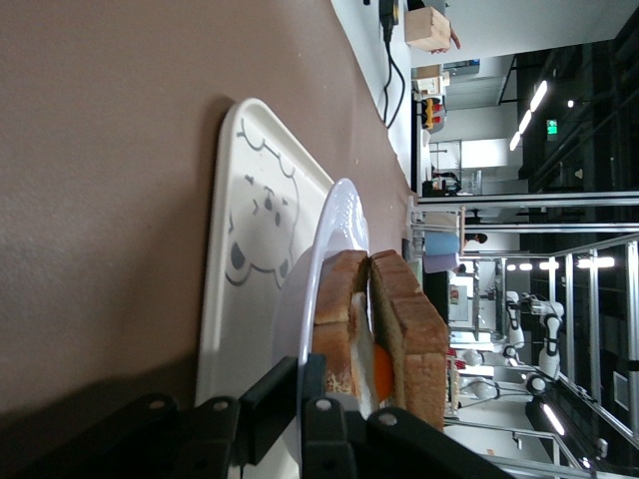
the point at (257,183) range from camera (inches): 10.1
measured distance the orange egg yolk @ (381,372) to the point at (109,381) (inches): 4.9
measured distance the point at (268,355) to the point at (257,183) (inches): 4.7
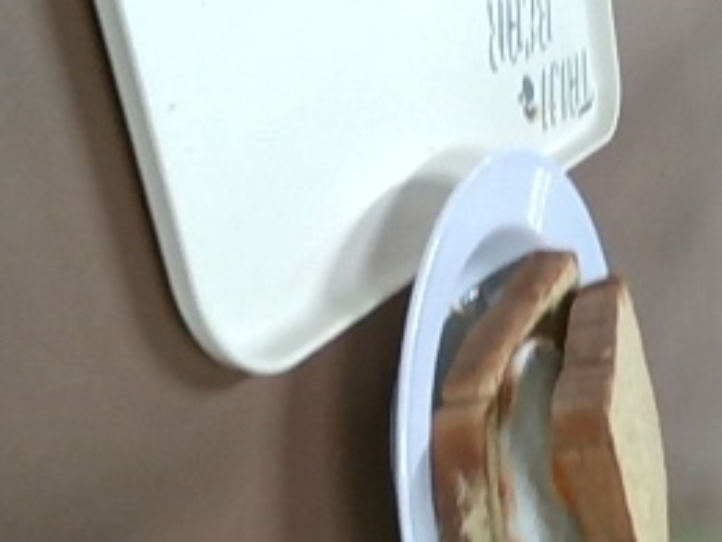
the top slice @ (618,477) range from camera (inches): 13.6
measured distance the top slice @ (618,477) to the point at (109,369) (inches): 6.6
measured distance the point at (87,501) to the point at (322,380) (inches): 4.1
